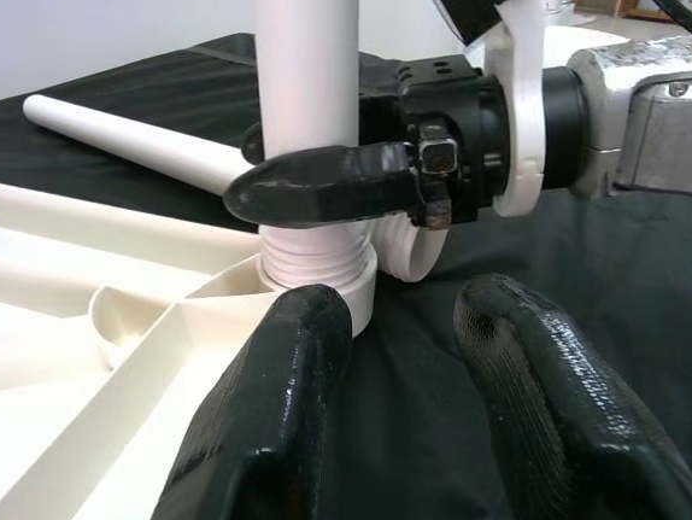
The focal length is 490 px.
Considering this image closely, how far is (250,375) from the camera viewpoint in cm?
6.5

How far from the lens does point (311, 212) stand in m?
0.168

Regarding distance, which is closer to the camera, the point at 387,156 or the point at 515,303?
the point at 515,303

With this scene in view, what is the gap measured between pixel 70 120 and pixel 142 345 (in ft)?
0.974

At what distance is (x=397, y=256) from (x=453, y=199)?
0.087m

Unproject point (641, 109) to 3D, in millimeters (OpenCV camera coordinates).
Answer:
(102, -52, 165)

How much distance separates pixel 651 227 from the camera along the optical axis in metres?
0.363

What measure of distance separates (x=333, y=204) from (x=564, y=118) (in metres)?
0.089

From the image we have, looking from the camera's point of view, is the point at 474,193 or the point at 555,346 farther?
the point at 474,193

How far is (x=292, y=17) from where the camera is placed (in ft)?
0.544

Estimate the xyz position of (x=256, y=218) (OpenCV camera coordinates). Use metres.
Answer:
(-0.032, -0.015, 0.178)

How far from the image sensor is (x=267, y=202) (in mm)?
171

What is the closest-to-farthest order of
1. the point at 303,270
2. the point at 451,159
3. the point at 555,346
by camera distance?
the point at 555,346, the point at 451,159, the point at 303,270

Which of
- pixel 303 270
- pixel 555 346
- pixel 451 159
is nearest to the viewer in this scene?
pixel 555 346

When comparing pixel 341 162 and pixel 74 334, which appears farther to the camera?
pixel 74 334

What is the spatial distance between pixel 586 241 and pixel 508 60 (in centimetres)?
22.5

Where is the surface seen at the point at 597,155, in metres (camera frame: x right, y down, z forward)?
(0.092, -0.038, 0.176)

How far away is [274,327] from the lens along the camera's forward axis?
0.077 metres

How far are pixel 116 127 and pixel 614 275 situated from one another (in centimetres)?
37.2

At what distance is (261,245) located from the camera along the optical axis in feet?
0.749

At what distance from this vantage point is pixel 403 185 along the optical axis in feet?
0.547

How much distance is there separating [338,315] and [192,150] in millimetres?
268

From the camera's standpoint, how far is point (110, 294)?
0.233 meters
